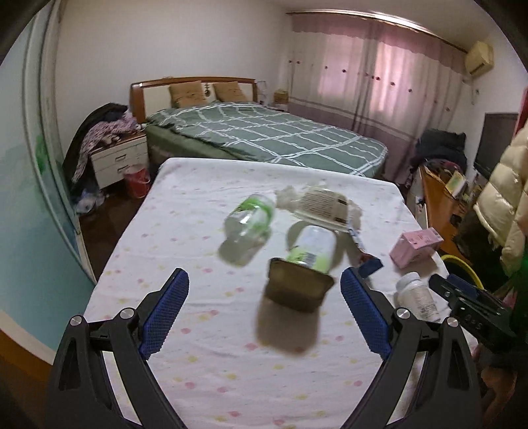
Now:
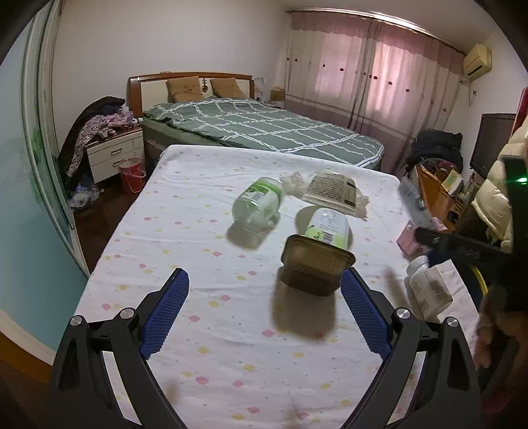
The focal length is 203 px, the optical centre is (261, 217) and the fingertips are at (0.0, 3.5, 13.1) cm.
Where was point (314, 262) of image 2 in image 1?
[295, 284]
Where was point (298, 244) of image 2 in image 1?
[279, 266]
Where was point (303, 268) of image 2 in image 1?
[284, 289]
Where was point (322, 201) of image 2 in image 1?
[311, 219]
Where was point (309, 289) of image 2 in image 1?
[293, 306]
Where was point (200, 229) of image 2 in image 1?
[193, 246]
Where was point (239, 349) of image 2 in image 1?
[224, 359]
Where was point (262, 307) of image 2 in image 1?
[247, 322]
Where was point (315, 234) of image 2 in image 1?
[298, 255]
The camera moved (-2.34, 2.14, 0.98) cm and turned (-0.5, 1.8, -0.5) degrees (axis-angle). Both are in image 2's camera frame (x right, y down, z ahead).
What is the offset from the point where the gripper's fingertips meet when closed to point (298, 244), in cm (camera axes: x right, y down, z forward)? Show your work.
Same point in image 1: (279, 266)
Lens distortion: small
With the camera's turn undone = (279, 266) rotated by (0.5, -1.8, 0.5) degrees = (272, 264)
Parallax in x = 272 − 298 = -26 px
Pixels from centre = 272 − 261 = 11 px
Depth = (focal length × move right − pixels from centre × move ahead) ÷ parallax = (203 × (-2.34) − 11 × 0.98) ÷ (-26) = (-475.02 − 10.78) ÷ (-26) = -485.8 ÷ (-26) = 18.7 cm
Right of the camera = (x − centre x) × depth ÷ focal length = (298 − 261) × 18.7 ÷ 203 = 3.4 cm
Down from the camera = (y − centre y) × depth ÷ focal length = (244 − 217) × 18.7 ÷ 203 = 2.5 cm
From the fingertips = (right, down, depth) − fingertips = (3.4, 2.5, 18.7) − (0.0, 3.5, 13.1) = (3.4, -1.0, 5.6) cm
Between the fingers? no
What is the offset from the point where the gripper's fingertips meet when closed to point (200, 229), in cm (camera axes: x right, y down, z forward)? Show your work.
Same point in image 1: (193, 246)
Lens distortion: small
With the camera's turn undone = (193, 246) rotated by (0.5, -1.8, 0.5) degrees = (186, 244)
Parallax in y = 244 − 229 = 15 px
Pixels from centre = 244 − 217 = 27 px
Depth = (focal length × move down − pixels from centre × move ahead) ÷ parallax = (203 × 2.14 − 27 × 0.98) ÷ 15 = (434.42 − 26.46) ÷ 15 = 407.96 ÷ 15 = 27.2 cm
Right of the camera ≈ -8.5 cm
Down from the camera ≈ 1.7 cm
From the fingertips = (right, down, depth) − fingertips = (-8.5, 1.7, 27.2) − (0.0, 3.5, 13.1) = (-8.5, -1.8, 14.1) cm
Between the fingers? no
